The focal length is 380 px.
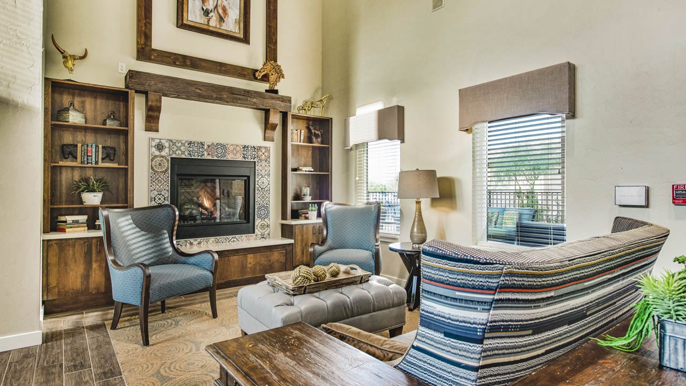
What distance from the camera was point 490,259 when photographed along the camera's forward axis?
783 mm

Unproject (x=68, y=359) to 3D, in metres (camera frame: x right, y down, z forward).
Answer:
(-1.79, 1.09, 2.49)

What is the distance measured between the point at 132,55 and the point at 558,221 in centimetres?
449

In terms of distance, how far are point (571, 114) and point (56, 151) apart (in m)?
4.59

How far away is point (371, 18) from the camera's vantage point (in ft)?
15.9

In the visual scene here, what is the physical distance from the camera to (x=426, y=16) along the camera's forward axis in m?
4.12

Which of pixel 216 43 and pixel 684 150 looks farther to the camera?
pixel 216 43

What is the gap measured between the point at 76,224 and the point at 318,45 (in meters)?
3.82

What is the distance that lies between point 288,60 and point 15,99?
3230 mm

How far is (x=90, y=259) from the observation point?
140 inches

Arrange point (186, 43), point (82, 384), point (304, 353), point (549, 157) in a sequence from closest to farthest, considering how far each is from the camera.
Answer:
point (304, 353) → point (82, 384) → point (549, 157) → point (186, 43)

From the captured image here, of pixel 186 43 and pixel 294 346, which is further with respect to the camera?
pixel 186 43

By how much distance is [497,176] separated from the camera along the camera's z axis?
3.54m

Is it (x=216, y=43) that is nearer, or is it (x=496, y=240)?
(x=496, y=240)

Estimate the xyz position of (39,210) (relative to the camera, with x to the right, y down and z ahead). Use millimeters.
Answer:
(-2192, 130, 2764)

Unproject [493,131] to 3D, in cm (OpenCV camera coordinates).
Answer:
(140, -57, 356)

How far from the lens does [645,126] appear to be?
2.60m

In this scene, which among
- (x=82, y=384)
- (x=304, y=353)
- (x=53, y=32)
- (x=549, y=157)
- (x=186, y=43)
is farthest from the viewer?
(x=186, y=43)

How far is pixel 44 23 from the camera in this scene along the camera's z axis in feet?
11.9

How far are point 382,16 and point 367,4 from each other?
1.21 ft

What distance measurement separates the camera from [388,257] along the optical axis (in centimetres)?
458

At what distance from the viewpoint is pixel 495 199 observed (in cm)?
354

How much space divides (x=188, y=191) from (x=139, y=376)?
98.2 inches
